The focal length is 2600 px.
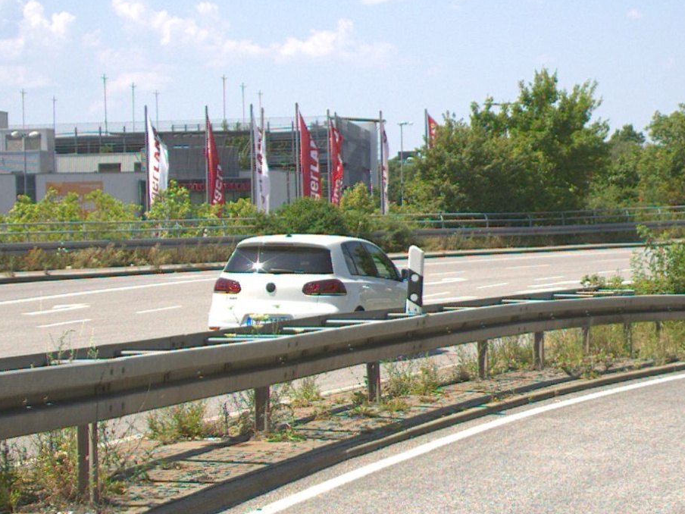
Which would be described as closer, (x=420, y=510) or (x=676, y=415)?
(x=420, y=510)

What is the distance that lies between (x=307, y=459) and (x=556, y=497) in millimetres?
1987

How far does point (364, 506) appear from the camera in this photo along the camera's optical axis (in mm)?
14807

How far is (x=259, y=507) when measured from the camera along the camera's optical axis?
14534mm

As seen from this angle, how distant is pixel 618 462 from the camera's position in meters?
17.9

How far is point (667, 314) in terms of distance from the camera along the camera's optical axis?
29511 millimetres

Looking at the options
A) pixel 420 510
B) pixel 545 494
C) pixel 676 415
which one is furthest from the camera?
pixel 676 415

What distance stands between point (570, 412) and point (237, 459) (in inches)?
248

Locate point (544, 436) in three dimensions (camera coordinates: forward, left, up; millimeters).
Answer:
(19730, -1540, -1357)

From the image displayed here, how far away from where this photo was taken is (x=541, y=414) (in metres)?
22.1

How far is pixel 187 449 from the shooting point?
57.2 ft

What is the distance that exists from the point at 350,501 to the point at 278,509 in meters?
0.59

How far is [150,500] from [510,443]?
5.55 meters

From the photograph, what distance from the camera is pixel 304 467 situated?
1627cm

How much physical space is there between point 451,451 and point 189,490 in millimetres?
4090

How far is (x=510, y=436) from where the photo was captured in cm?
1966

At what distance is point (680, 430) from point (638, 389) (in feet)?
15.1

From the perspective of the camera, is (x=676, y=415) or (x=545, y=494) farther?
(x=676, y=415)

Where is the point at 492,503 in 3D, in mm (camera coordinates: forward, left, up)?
(15151, -873, -1428)

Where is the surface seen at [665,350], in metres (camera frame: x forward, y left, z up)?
(30.96, -3.87, -1.11)

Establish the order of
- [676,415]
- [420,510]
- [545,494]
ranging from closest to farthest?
[420,510] → [545,494] → [676,415]

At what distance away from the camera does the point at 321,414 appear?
20690 millimetres
